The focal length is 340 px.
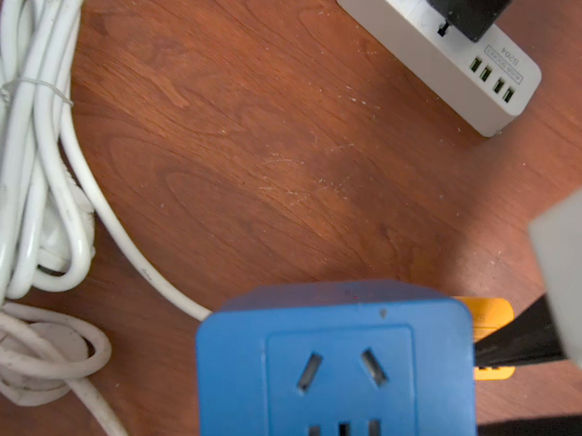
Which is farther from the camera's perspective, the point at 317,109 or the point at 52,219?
the point at 317,109

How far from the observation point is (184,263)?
21.9 cm

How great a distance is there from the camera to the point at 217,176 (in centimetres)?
23.1

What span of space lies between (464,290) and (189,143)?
0.212 meters

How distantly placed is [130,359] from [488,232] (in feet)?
0.830

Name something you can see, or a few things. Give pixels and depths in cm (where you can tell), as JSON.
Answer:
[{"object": "cables", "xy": [26, 128]}, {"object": "plug", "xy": [338, 403], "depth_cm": 6.6}]

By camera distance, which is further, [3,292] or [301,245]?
[301,245]

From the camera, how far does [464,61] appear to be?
8.97 inches

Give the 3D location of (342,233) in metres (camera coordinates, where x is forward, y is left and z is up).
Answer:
(0.229, -0.037, -0.011)

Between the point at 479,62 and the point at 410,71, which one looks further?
the point at 410,71

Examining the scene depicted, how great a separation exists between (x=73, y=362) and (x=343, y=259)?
0.515 ft

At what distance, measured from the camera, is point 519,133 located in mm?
256

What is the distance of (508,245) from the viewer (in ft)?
0.774

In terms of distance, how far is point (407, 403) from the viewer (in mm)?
65

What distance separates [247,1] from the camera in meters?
0.257

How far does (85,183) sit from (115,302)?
0.065 metres

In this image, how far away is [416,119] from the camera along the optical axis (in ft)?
0.818

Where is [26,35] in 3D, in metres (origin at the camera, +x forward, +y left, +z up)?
(0.218, 0.139, 0.091)
